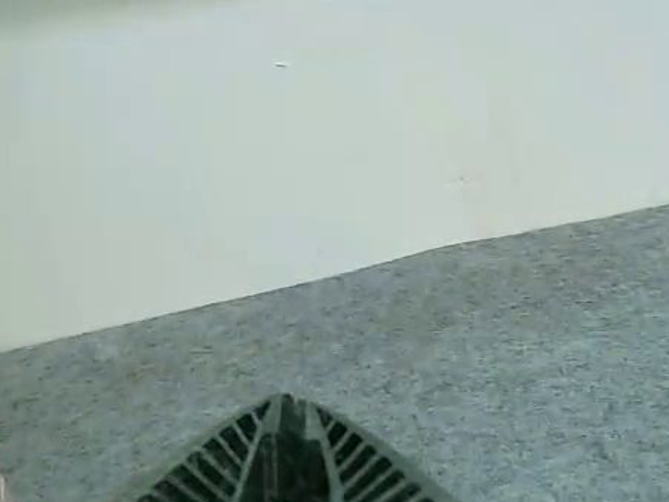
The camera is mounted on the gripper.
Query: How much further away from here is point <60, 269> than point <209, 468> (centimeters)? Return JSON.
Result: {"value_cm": 35.3}
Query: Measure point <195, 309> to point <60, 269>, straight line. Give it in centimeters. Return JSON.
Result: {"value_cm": 9.5}
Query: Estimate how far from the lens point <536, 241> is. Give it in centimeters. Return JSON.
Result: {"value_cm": 50.5}
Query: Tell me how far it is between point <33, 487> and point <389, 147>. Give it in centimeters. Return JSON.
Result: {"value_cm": 30.6}
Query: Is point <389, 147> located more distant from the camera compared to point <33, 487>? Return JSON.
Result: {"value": true}
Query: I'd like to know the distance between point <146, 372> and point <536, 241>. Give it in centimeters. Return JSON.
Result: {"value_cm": 29.6}
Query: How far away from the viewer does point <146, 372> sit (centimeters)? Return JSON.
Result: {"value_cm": 41.9}
